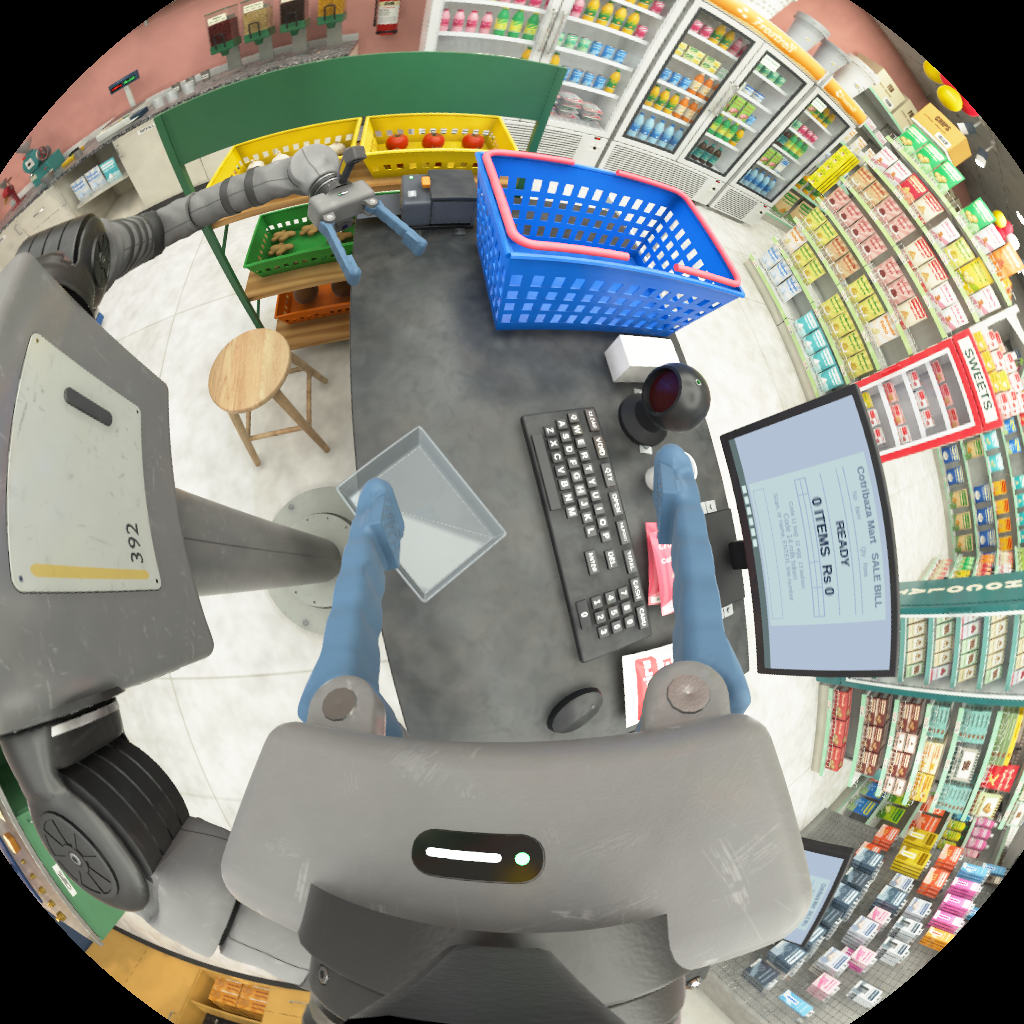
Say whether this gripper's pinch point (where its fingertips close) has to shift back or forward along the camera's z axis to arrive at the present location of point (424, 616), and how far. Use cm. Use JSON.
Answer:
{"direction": "forward", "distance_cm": 36.6}

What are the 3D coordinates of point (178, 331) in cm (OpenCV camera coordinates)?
(-170.4, -92.2, 117.6)

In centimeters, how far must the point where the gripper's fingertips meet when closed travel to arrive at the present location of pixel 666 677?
12.2

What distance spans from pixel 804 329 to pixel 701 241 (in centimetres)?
237.3

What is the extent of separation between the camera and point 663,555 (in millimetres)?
609

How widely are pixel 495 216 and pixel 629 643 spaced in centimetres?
72.0

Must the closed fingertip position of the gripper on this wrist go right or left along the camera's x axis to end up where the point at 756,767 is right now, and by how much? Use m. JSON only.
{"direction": "right", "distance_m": 0.032}

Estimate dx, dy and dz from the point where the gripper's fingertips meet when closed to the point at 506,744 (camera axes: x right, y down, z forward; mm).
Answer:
(-6, 51, -122)

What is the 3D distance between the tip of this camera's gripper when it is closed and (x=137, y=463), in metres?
0.34

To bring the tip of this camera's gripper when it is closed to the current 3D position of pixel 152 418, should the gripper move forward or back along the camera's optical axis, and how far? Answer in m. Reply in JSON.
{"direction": "forward", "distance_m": 0.065}

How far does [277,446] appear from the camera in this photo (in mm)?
1252

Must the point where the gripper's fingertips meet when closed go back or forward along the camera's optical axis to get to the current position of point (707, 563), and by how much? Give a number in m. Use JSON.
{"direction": "back", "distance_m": 0.080}

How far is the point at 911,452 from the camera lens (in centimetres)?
106.9

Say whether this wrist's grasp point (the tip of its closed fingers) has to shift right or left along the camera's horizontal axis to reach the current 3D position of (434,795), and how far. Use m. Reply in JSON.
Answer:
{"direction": "left", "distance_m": 0.017}

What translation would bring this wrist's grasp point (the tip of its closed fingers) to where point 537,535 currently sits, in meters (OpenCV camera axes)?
(0.036, 0.050, 0.425)

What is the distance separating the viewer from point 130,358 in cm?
20.1

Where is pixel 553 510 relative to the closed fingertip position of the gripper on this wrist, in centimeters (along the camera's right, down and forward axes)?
(6.1, 0.9, 41.4)

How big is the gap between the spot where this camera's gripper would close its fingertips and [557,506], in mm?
419

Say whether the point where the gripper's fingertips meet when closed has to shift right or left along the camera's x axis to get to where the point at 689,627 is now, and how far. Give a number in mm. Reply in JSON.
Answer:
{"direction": "right", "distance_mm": 38}

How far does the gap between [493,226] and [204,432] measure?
1.47 meters
